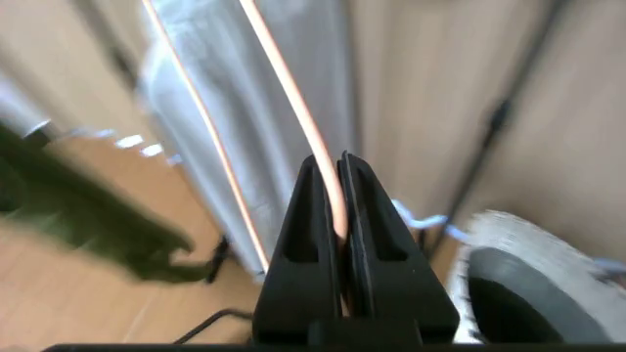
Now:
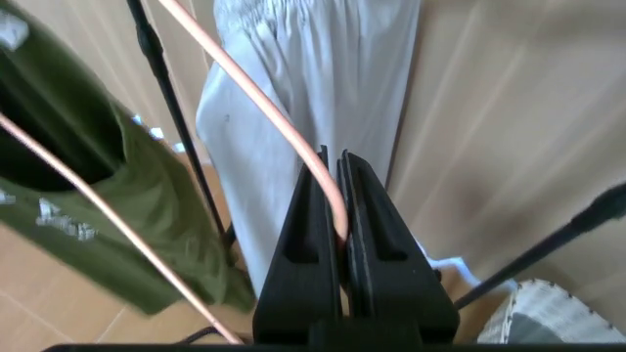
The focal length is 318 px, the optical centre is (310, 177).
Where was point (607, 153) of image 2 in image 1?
[519, 85]
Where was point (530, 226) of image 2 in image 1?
[485, 167]
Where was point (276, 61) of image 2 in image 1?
[194, 49]
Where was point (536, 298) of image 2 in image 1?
[494, 228]
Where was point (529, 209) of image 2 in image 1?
[479, 152]
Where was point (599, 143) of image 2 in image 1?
[509, 78]
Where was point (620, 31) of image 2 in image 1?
out of view
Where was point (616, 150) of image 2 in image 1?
[525, 81]
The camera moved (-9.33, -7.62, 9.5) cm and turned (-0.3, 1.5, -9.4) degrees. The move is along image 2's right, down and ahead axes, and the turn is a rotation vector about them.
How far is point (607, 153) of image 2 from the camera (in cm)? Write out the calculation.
Match in image 1: (519, 85)
Lens distortion: too large to triangulate
Depth by eye ≈ 55.7 cm
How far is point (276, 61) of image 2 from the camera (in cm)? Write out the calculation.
Match in image 1: (194, 49)
Lens distortion: small
Corrected for the turn = (194, 49) rotated by (0.3, -1.5, 9.4) degrees = (207, 28)
Shift in x = 207 - 276 = -69 px
Pixels from centre = 207 - 310 = -103 px
Depth = (focal length * move right - pixels from centre * move ahead) / shift = (318 * (-9.33) - (-103) * 9.5) / (-69) = (-2966.94 - (-978.5)) / (-69) = -1988.44 / (-69) = 28.8 cm
